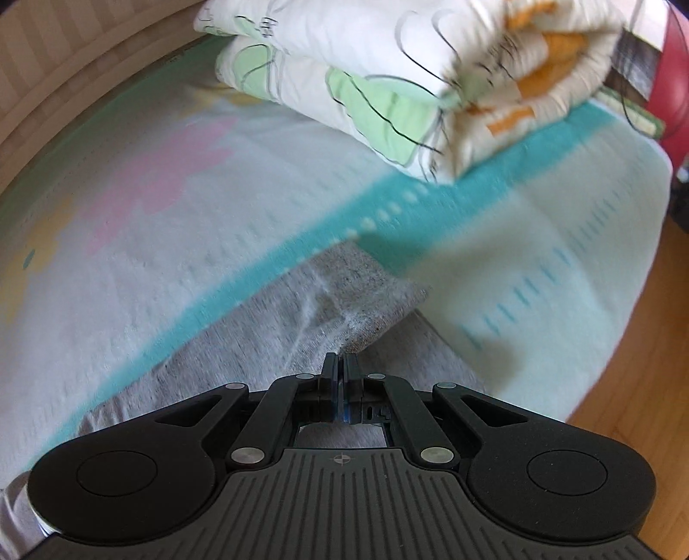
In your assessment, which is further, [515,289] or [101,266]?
[101,266]

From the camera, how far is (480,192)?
28.8 centimetres

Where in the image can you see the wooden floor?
[637, 366]

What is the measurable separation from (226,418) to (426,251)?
223 mm

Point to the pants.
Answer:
[336, 297]

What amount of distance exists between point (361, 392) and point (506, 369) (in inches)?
5.96

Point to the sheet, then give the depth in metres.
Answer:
(150, 224), 0.341 metres

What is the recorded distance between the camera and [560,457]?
0.05 m

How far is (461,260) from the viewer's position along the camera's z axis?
25.3 centimetres

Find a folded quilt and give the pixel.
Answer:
(387, 77)

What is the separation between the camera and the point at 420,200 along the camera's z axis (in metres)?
0.29

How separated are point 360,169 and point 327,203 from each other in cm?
6.0

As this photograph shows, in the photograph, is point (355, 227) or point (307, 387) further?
point (355, 227)

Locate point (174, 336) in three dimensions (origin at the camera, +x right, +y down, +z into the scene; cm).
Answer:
(-15.3, 3.1, 25.3)

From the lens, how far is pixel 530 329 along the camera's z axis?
216mm

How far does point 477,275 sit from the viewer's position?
244 mm

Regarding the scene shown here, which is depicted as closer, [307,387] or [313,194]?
[307,387]

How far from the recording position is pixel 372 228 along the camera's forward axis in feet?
0.92

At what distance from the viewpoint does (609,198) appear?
0.27 m

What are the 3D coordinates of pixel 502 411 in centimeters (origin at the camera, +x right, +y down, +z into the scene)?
(4.2, 3.0, 7.6)

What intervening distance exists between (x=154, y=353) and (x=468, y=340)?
263mm
